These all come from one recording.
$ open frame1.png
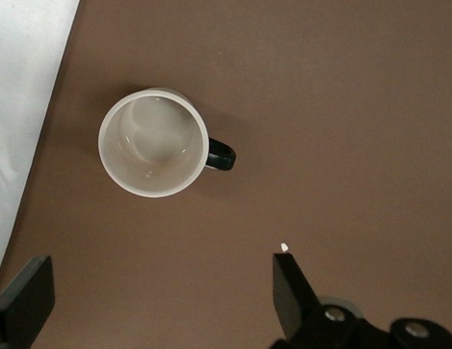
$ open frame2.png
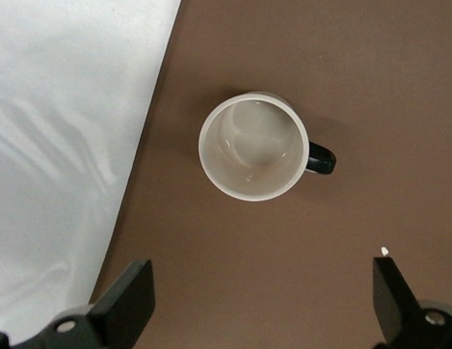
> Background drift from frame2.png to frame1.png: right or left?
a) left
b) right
a) left
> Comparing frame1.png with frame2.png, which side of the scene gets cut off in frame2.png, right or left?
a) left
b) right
b) right
